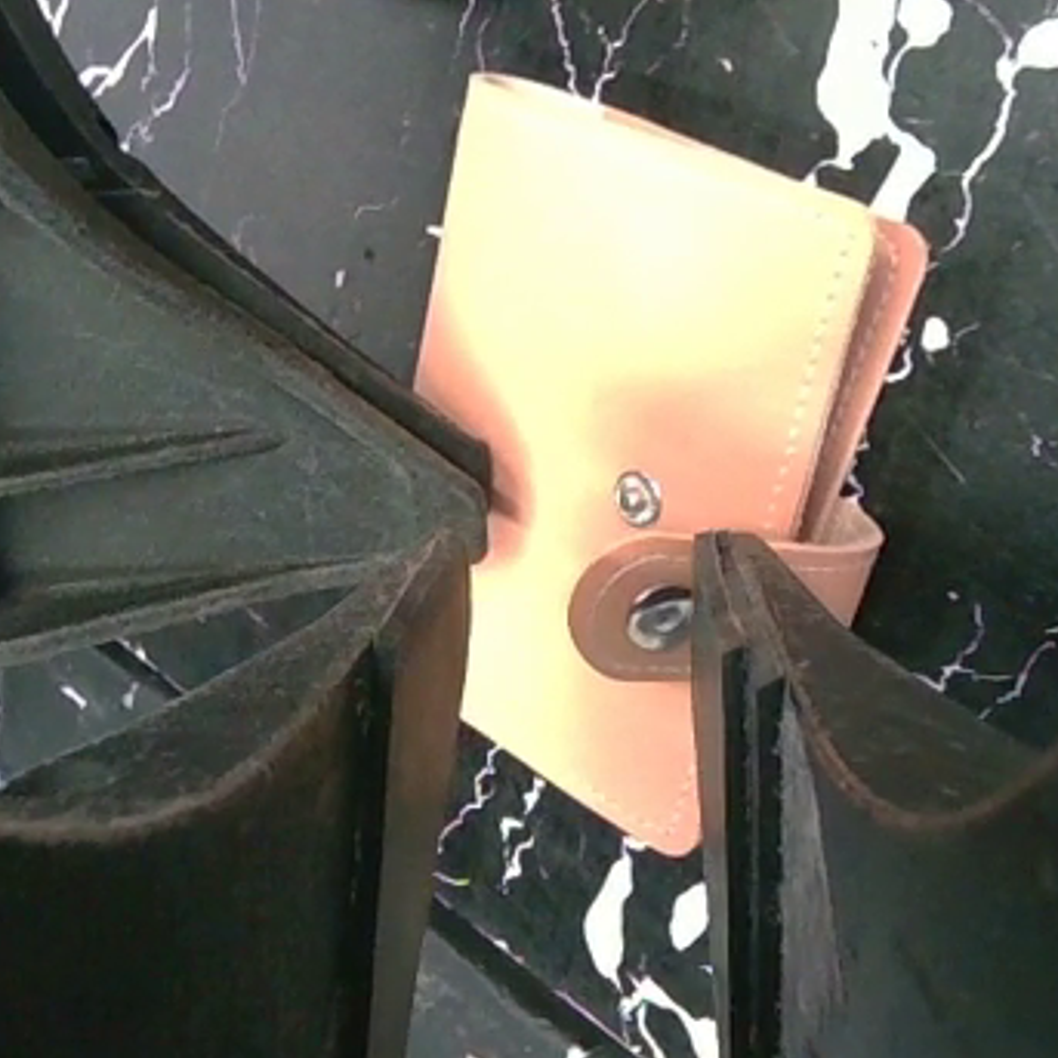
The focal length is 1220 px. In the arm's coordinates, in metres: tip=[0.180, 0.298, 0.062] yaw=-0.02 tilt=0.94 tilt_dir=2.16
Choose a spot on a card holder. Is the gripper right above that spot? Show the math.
Card holder: pixel (664, 325)
Going straight down, the gripper lands at: (709, 508)
Error right in the image ≈ -0.007 m
Error up in the image ≈ 0.025 m
Image right, in the arm's axes = (cos(yaw), sin(yaw)) = (cos(-0.02), sin(-0.02)) = (1.000, -0.020)
Image up, in the arm's axes = (-sin(yaw), cos(yaw)) = (0.020, 1.000)
Move = error right · image right + error up · image up = -0.007 · (1.000, -0.020) + 0.025 · (0.020, 1.000) = (-0.007, 0.025) m
New position = tip + move = (0.180, 0.298) + (-0.007, 0.025) = (0.173, 0.323) m
Distance to move = √((-0.007)² + 0.025²) = 0.026 m
Lined up (within 0.02 m)? 0.026 ≥ 0.02, so no
